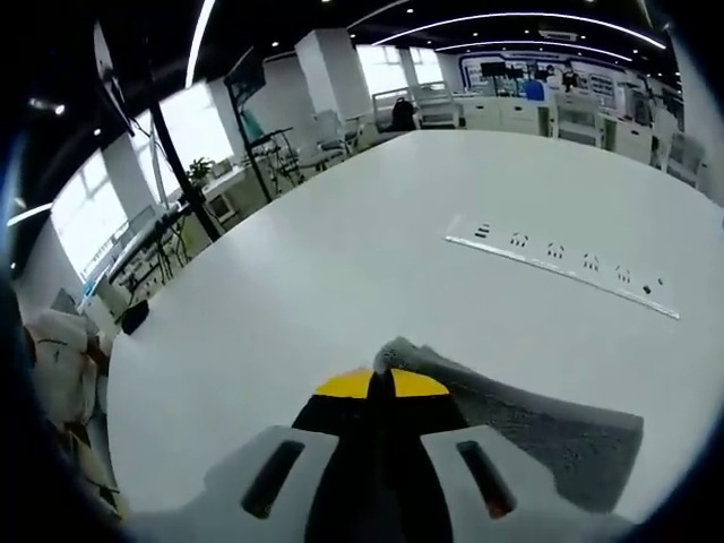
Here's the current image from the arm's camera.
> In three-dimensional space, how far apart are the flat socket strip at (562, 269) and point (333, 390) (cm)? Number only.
21.3
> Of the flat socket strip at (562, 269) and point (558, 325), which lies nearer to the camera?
point (558, 325)
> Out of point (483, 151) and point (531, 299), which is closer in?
point (531, 299)
